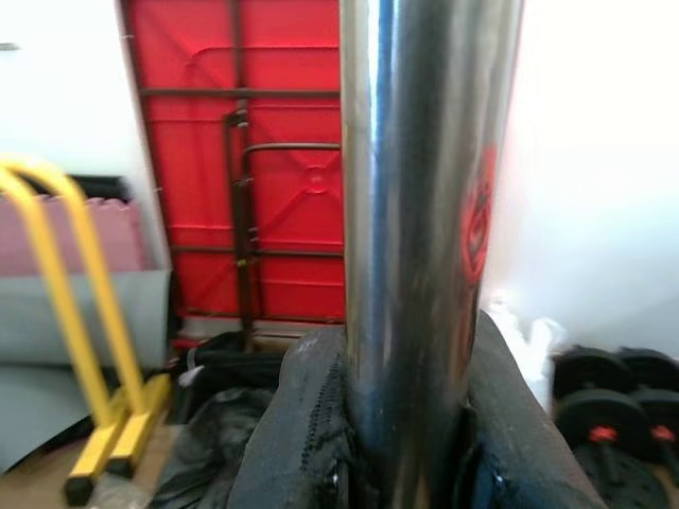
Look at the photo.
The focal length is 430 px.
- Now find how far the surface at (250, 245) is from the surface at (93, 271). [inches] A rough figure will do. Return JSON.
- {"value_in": 15}
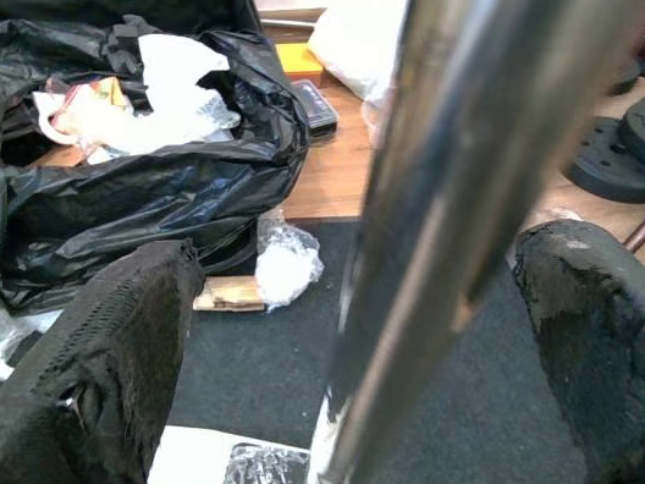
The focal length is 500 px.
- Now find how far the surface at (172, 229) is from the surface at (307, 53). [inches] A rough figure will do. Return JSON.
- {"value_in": 25}
